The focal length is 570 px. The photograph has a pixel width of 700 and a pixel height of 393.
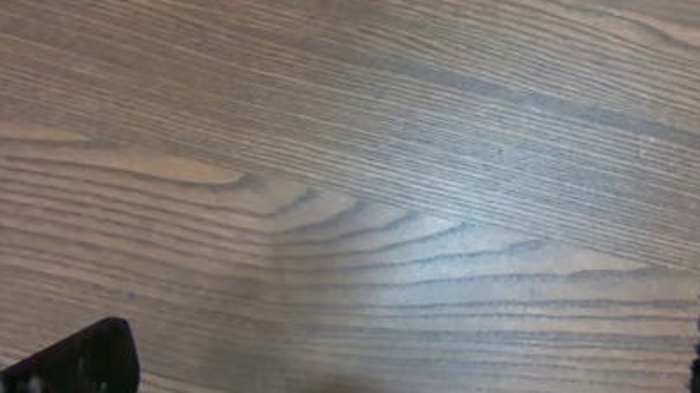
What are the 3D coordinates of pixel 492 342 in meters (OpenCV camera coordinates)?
(0.084, 0.086, 0.336)

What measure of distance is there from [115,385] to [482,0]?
330 mm

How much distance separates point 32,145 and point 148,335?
13.2 centimetres

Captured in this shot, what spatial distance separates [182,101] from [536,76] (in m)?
0.221

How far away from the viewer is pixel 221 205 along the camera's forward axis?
13.79 inches

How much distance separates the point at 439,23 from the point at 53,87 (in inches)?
9.40

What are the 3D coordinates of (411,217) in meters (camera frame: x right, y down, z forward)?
(0.038, 0.012, 0.345)

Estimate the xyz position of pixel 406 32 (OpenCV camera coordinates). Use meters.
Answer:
(0.036, -0.105, 0.360)

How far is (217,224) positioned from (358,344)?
0.352 feet

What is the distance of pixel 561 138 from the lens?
1.142 feet

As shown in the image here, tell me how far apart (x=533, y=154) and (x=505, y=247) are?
2.41 inches

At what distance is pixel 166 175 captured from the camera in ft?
1.160

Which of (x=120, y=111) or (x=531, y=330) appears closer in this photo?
(x=531, y=330)

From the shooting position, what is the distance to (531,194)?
34.5 cm

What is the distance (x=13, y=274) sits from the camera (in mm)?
349

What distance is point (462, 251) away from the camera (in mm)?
342

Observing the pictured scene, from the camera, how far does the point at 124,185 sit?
354 mm

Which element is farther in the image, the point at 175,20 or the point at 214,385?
the point at 175,20

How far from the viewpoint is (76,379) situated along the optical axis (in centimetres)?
8.7

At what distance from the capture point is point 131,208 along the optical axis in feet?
1.154
